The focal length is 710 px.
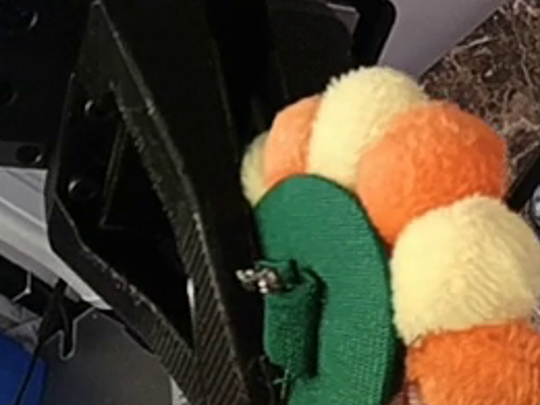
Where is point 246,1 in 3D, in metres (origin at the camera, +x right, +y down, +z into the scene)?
(-0.004, -0.040, 0.136)

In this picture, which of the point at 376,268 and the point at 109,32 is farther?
the point at 109,32

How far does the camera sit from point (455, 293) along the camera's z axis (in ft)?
0.234

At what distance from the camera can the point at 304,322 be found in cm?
8.9

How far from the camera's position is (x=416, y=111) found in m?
0.081

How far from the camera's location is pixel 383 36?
0.572 feet

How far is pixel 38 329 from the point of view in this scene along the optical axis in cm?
86.6

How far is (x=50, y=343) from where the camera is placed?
0.867 meters

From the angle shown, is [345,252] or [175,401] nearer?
[345,252]

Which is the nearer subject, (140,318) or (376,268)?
(376,268)

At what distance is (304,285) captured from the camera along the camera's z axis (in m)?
0.089

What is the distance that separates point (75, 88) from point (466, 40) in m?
0.591

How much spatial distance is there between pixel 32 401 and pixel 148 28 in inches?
30.46

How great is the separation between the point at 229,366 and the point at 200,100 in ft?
0.144

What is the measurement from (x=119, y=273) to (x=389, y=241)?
6.8 centimetres

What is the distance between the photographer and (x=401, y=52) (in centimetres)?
68.8

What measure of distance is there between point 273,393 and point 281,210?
0.025 meters

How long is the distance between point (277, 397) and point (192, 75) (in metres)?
0.055

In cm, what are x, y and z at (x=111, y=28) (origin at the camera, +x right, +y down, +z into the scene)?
(-2.7, -3.0, 11.8)

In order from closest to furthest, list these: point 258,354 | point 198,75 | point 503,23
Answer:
1. point 258,354
2. point 198,75
3. point 503,23

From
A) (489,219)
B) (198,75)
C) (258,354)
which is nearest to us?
(489,219)

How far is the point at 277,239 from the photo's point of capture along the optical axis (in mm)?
100

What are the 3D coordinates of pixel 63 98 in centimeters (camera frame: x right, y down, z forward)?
(-4.3, -2.2, 14.4)
